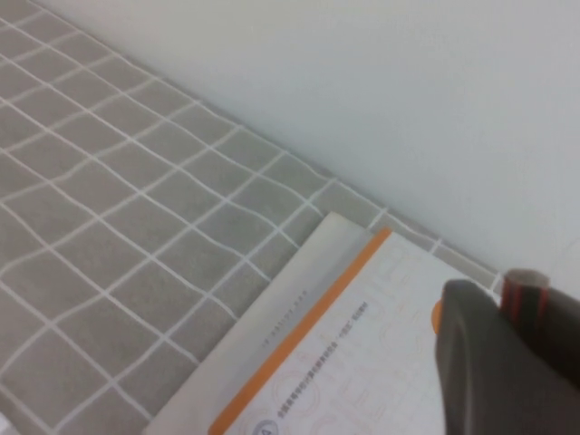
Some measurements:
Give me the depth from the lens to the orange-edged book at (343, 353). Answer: 30 cm
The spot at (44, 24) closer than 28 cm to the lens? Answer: No
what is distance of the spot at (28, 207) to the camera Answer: 35 cm
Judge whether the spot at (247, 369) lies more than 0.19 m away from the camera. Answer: Yes
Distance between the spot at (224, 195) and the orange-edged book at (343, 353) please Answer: 15 cm
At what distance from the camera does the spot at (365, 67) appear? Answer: 38 cm
